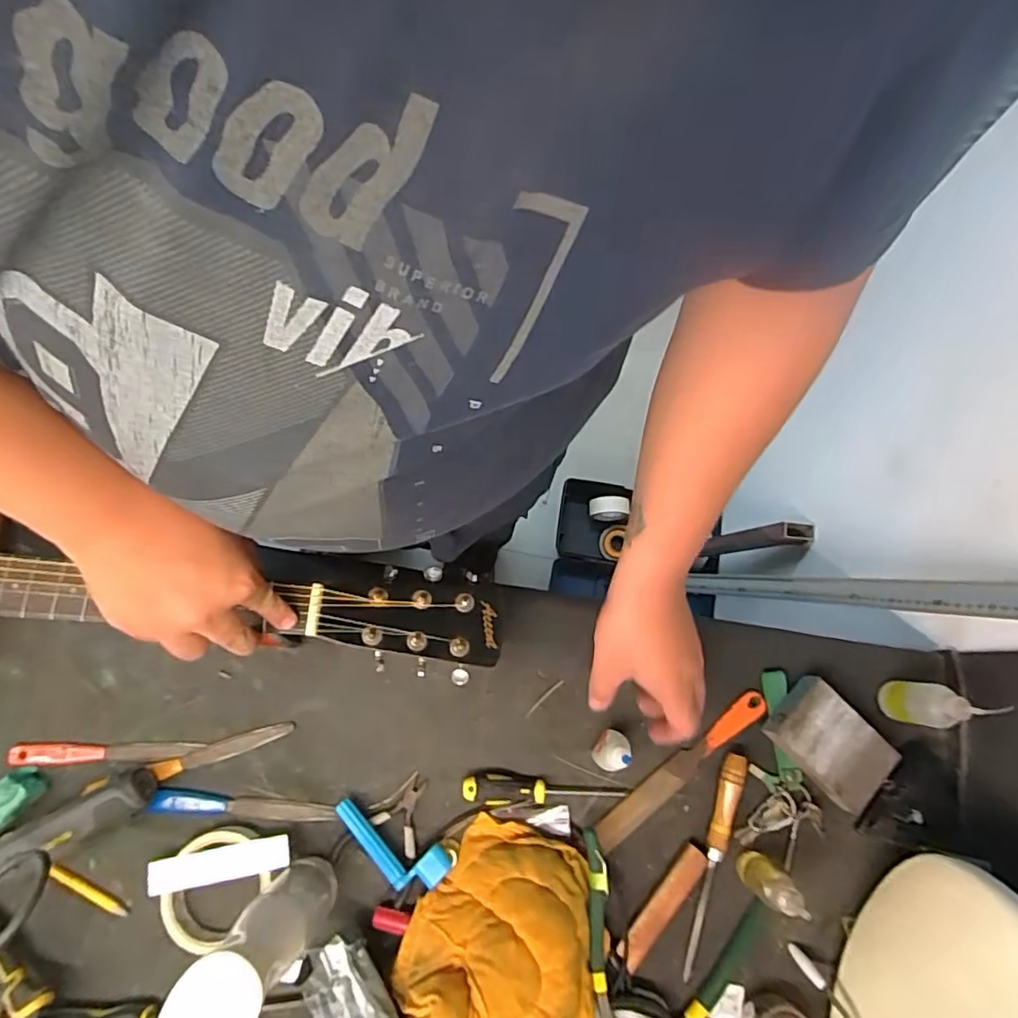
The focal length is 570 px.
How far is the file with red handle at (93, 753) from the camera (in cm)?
53.3
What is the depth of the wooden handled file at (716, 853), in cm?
50.9
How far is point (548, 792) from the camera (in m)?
0.513
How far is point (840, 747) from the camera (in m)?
0.520
